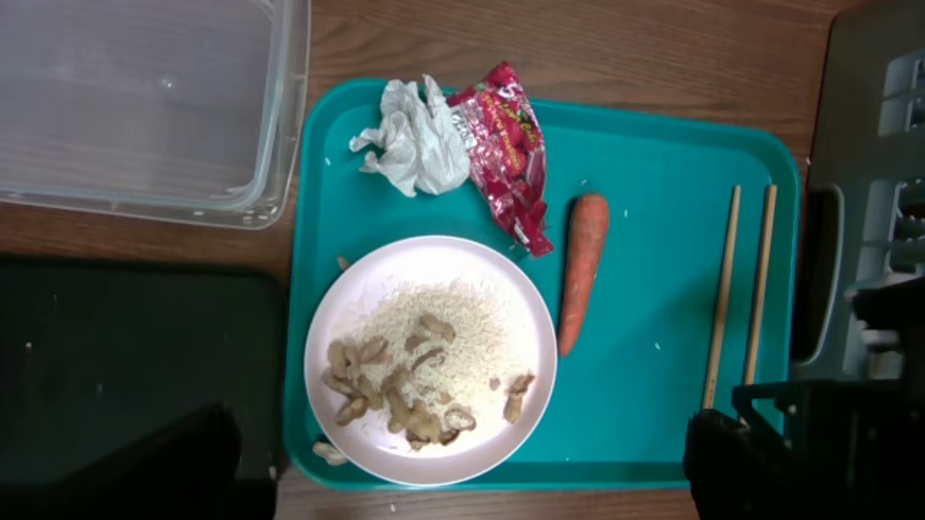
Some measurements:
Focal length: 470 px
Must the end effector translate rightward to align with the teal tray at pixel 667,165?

yes

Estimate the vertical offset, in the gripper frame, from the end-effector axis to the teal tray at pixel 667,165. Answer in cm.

2.9 cm down

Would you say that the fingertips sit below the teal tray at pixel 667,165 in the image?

yes

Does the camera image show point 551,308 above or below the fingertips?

above

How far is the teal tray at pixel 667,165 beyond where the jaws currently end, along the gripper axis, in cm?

32.1 cm

